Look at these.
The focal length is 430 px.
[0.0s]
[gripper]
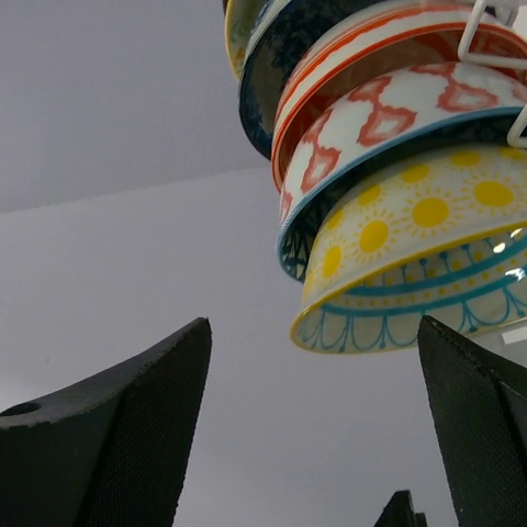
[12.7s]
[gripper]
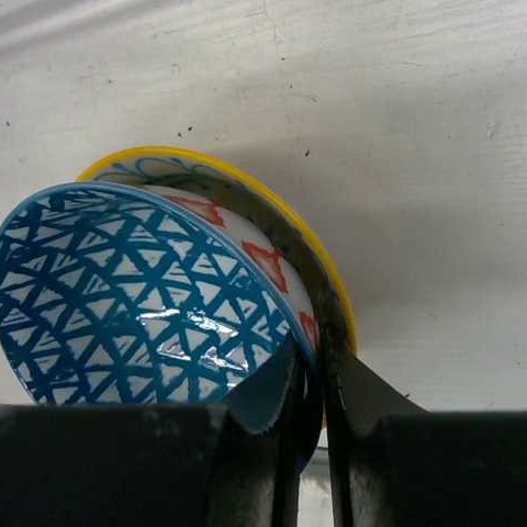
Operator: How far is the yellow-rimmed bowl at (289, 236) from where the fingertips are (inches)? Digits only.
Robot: 1.2
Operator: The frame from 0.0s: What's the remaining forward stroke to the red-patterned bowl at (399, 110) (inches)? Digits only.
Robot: 1.3
